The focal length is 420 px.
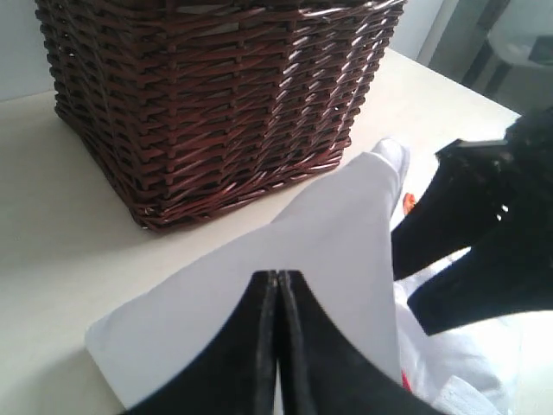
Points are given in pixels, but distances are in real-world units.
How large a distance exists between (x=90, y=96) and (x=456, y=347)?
373 millimetres

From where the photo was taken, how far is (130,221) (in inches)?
15.54

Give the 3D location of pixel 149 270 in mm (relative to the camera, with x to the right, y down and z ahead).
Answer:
(-106, 69, 358)

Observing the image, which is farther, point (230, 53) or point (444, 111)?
point (444, 111)

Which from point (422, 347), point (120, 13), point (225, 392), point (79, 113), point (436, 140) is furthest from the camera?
point (436, 140)

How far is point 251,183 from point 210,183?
50 millimetres

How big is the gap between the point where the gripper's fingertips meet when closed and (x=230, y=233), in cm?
29.5

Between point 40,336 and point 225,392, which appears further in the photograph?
point 40,336

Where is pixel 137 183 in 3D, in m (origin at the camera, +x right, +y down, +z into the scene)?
(-0.118, -0.004, 0.367)

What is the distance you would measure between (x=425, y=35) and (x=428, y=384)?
127.3 cm

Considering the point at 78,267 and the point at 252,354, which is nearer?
the point at 252,354

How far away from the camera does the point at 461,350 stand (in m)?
0.333

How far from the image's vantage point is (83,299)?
32.6 centimetres

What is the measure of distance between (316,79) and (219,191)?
0.135 m

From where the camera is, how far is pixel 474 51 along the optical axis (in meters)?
2.180

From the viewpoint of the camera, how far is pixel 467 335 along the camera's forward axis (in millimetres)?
345

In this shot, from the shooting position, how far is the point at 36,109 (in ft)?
1.614

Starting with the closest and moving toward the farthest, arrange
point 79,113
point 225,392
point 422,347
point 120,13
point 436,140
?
point 225,392, point 120,13, point 422,347, point 79,113, point 436,140

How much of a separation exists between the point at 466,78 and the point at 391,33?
209.3 cm

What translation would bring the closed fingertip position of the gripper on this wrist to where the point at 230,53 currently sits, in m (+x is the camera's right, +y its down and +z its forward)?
(-0.033, -0.126, 0.178)

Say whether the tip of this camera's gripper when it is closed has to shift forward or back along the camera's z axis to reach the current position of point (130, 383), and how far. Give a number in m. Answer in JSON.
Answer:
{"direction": "forward", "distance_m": 0.148}

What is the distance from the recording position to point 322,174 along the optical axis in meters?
0.521

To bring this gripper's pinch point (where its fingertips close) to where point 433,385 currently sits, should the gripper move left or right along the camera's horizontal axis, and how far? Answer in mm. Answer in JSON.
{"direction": "right", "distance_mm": 114}

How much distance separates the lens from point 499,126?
0.732 m

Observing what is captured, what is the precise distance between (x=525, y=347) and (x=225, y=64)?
0.354 meters

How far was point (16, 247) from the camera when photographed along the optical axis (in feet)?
1.143

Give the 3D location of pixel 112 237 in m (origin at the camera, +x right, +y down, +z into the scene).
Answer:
(-0.143, 0.043, 0.377)
